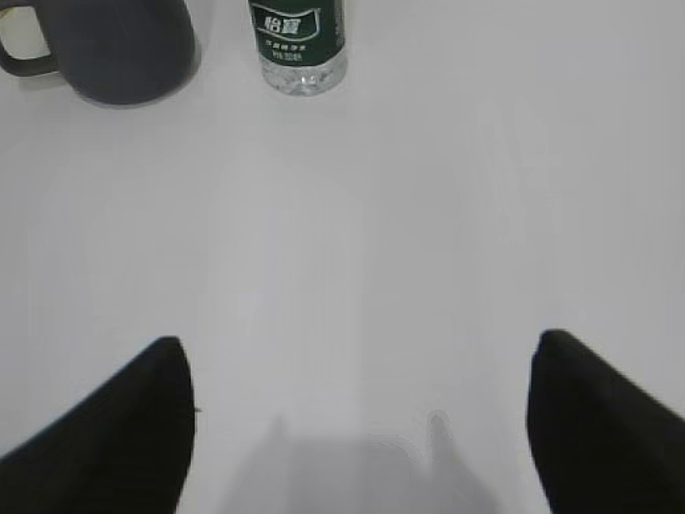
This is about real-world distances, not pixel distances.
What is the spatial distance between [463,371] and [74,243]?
0.213m

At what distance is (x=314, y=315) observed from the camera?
0.317 meters

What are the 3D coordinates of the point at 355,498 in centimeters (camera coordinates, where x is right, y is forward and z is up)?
(0.5, 26.6, -9.8)

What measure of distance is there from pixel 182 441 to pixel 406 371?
192 mm

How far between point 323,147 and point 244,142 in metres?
0.048

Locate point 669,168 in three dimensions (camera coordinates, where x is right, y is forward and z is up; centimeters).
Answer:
(18.2, 35.7, 4.9)

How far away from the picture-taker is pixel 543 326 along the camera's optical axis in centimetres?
30.5

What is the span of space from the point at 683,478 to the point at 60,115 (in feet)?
1.363

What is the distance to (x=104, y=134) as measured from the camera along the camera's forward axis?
400mm

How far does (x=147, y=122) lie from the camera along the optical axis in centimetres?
40.4

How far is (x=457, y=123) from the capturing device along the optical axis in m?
0.388

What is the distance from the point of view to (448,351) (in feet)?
0.987

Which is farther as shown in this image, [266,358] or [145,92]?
[145,92]

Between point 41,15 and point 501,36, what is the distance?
0.279 m

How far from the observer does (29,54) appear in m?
0.446

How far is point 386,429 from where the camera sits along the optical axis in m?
0.282

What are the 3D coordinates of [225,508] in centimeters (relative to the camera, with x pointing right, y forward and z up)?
(-4.7, 26.8, -10.1)

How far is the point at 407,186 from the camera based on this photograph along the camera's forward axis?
361 mm

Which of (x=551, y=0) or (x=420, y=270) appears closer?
(x=420, y=270)

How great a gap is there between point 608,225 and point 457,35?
0.180 metres
